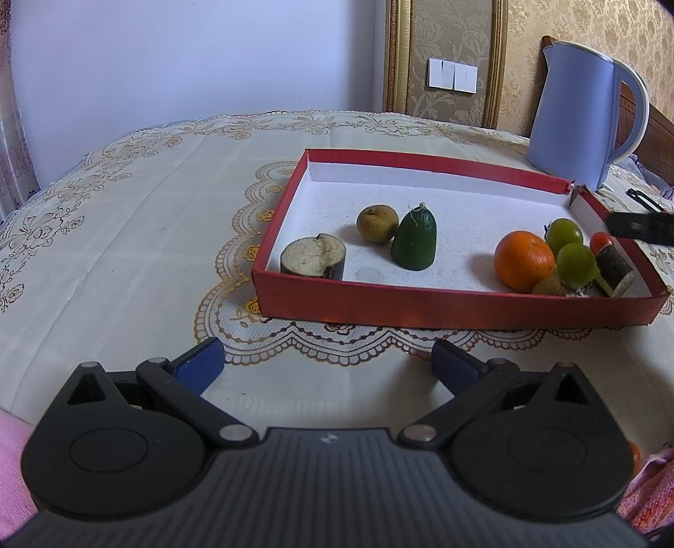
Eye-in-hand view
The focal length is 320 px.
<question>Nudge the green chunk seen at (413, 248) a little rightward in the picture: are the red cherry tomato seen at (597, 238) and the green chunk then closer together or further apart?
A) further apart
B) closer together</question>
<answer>B</answer>
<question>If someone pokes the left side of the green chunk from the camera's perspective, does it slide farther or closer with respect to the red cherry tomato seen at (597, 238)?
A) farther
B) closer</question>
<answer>B</answer>
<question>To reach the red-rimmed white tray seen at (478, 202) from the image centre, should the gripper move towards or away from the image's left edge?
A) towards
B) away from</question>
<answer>B</answer>
